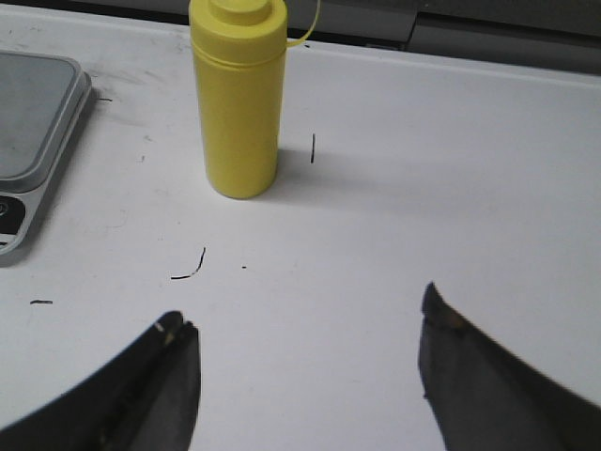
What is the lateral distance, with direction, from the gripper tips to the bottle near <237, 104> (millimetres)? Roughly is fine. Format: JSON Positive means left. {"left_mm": 45}
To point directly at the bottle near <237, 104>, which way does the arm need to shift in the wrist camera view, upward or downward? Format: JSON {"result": "up"}
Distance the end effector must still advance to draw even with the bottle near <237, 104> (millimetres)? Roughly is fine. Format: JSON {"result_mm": 217}
